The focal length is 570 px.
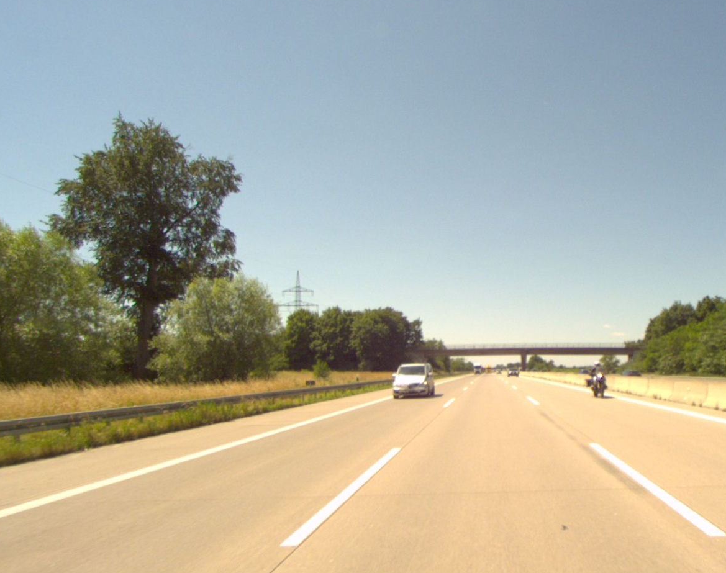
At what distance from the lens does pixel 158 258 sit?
51.1m

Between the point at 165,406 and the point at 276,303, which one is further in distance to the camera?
the point at 276,303

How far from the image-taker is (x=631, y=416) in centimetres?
1534

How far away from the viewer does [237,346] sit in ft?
131

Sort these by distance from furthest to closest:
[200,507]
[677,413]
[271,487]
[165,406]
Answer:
[165,406] → [677,413] → [271,487] → [200,507]

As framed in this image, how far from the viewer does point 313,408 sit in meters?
25.5

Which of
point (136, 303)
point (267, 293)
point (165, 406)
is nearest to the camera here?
point (165, 406)

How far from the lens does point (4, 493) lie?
938 cm

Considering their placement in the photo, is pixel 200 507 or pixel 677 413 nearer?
pixel 200 507

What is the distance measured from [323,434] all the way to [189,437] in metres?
3.60

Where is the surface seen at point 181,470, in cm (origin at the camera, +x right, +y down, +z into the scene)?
(-304, 328, 1045)

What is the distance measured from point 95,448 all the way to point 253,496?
7389 mm

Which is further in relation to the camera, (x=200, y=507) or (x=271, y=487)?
(x=271, y=487)

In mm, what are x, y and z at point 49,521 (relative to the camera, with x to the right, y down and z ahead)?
(-3540, 2811, 7223)

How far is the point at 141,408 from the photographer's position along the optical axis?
18231 mm

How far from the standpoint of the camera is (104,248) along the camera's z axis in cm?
4863

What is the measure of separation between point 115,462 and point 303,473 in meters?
4.69

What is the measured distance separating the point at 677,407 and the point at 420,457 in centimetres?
1223

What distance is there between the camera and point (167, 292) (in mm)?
53267

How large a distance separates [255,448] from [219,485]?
4221mm

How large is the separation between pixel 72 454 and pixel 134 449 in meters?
1.20

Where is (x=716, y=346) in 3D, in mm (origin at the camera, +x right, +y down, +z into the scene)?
(45647, 7255, 64852)

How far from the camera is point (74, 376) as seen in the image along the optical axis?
34.3 m
